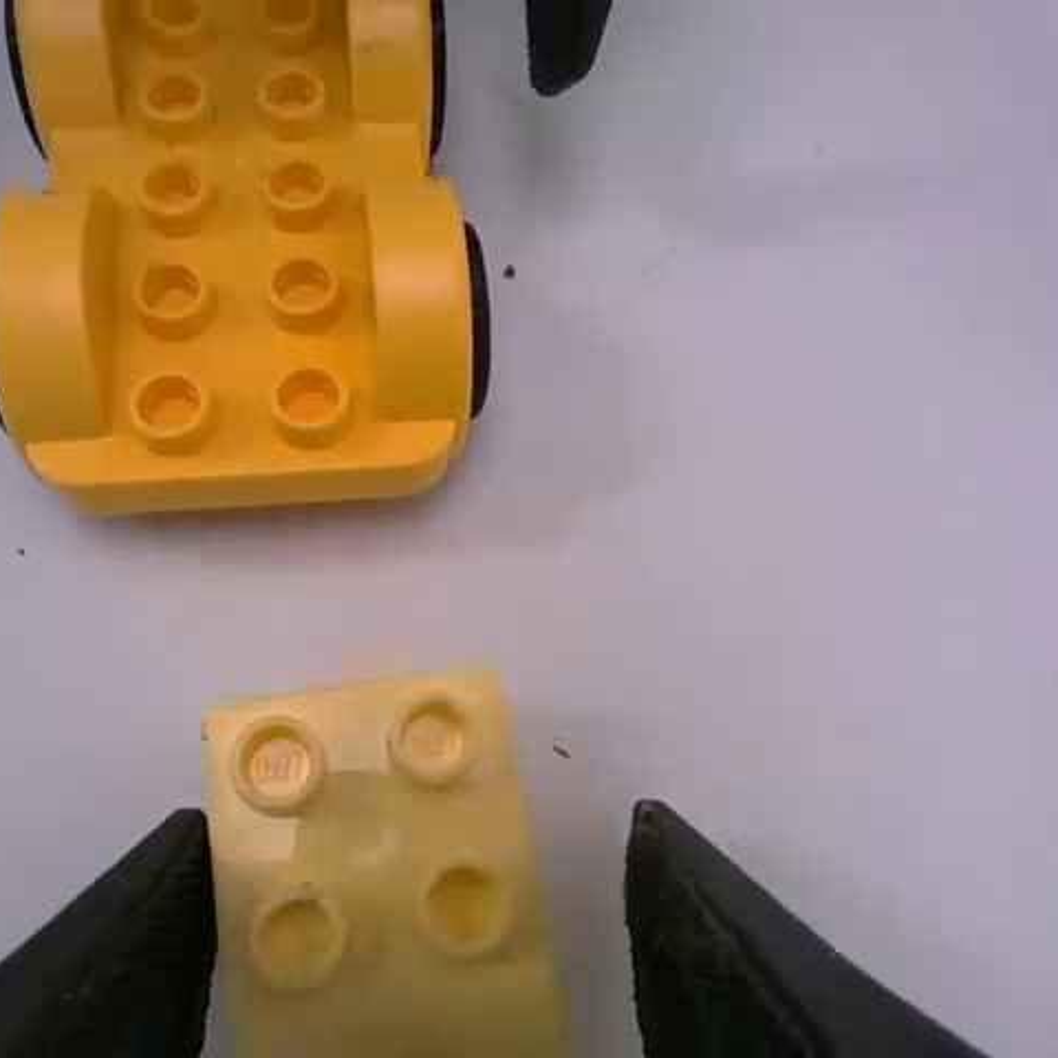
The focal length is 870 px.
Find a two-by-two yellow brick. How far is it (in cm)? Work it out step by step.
Position in the image: (380, 995)
Edges: (217, 894), (533, 861)
Size in the image = √((533 - 217)² + (894 - 861)²) = 318 px
True size ≈ 3.2 cm
Depth = focal length · true size / size in the image = 870 · 3.2 / 318 = 8.8 cm
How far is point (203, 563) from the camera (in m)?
0.119
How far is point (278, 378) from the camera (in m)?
0.102
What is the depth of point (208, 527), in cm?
12.1
